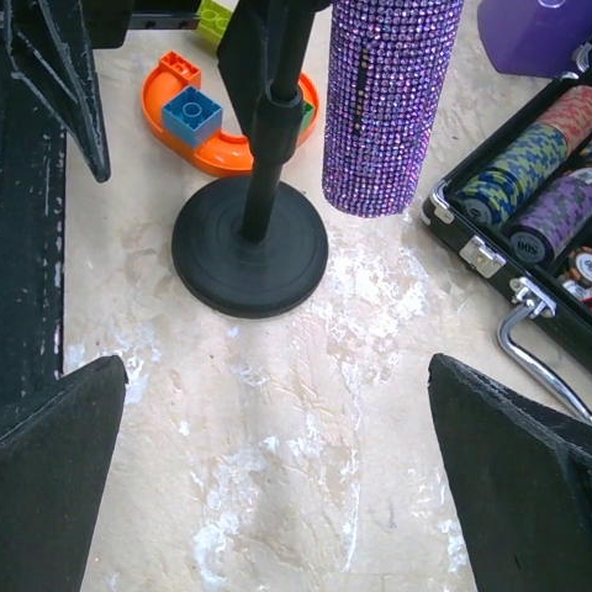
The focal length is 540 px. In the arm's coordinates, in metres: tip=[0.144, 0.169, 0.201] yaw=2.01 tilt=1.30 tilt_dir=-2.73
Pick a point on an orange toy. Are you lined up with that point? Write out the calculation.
Orange toy: pixel (221, 157)
Going straight down, the gripper lands at: (233, 498)
Offset right in the picture ≈ -0.021 m
Offset up in the picture ≈ 0.235 m
Picture right, in the arm's axes = (cos(yaw), sin(yaw)) = (cos(2.01), sin(2.01)) = (-0.425, 0.905)
Picture up, in the arm's axes = (-sin(yaw), cos(yaw)) = (-0.905, -0.425)
Move = offset right × picture right + offset up × picture up = -0.021 × (-0.425, 0.905) + 0.235 × (-0.905, -0.425) = (-0.204, -0.119) m
Goal = tip + move = (0.144, 0.169) + (-0.204, -0.119) = (-0.060, 0.050) m
Distance to move = √((-0.204)² + (-0.119)²) = 0.236 m
Lined up (within 0.02 m)? 0.236 ≥ 0.02, so no
